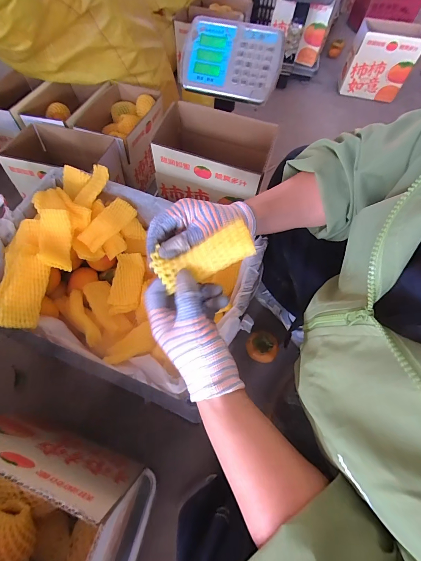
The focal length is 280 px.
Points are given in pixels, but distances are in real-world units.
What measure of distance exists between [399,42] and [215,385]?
1.72 meters

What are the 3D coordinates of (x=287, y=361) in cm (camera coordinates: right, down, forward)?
(19.3, 20.2, 73.7)

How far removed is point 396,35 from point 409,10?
1.18 meters

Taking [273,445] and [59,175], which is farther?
[59,175]

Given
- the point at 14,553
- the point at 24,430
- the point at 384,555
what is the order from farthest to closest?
the point at 24,430 > the point at 14,553 > the point at 384,555

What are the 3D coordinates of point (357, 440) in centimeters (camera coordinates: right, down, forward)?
(9.8, 10.6, 20.1)

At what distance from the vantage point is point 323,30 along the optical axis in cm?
126.3

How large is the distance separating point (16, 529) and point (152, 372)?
10.10 inches

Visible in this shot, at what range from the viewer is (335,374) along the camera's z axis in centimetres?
23.6

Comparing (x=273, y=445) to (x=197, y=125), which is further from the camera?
(x=197, y=125)

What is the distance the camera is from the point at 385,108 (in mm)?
1432

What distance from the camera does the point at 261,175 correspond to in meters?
0.56

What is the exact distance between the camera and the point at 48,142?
2.561 feet

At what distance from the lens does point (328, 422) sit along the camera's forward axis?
230mm

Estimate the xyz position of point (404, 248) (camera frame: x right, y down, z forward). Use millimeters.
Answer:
(127, -22, 187)

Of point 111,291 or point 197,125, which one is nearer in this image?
point 111,291

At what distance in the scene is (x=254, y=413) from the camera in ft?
0.88

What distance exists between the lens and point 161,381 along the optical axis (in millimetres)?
410

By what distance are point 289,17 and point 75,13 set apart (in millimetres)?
1133

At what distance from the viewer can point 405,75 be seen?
1.31 meters

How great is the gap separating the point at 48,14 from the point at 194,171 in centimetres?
49.7

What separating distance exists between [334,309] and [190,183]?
0.50 m

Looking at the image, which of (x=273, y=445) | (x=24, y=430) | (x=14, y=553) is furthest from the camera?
(x=24, y=430)
